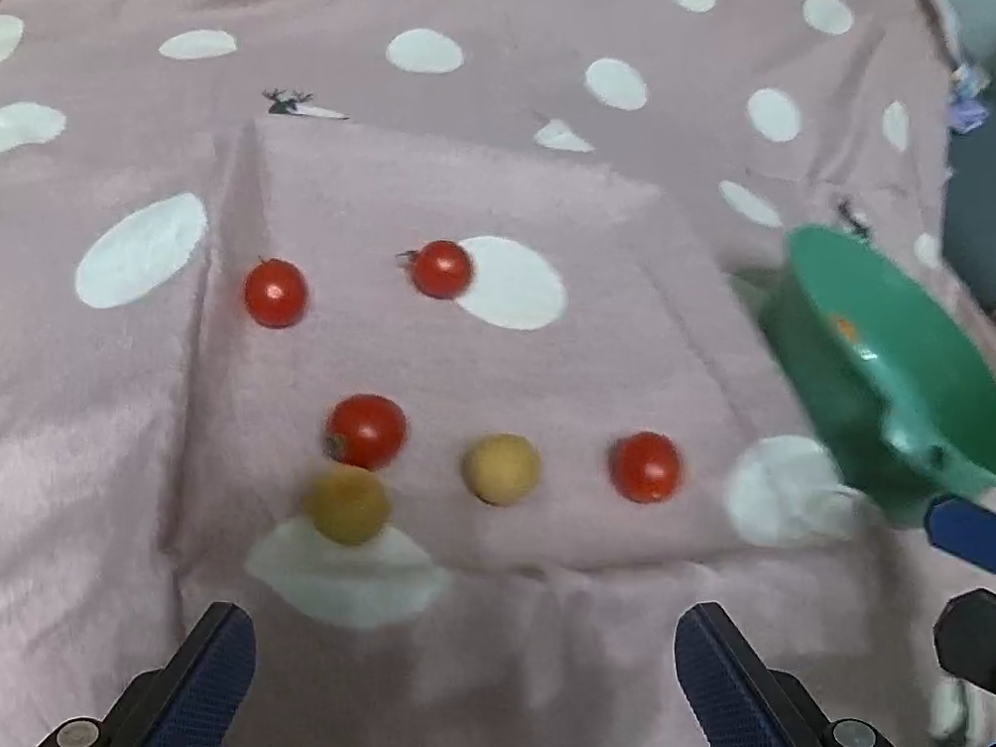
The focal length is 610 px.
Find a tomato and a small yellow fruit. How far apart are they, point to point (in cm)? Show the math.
Tomato: pixel (364, 434), depth ≈ 21.0 cm
Small yellow fruit: pixel (502, 469), depth ≈ 21.8 cm
Offset across the image ≈ 5.0 cm
Depth offset = 21.8 - 21.0 = 0.8 cm
Straight-line distance = √(offset across the image² + depth offset²) = √(5.0² + 0.8²) = 5.1 cm
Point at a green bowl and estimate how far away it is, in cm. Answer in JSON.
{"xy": [921, 371], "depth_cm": 35.7}
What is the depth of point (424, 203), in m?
0.326
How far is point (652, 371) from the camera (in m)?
0.294
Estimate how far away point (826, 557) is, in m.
0.217
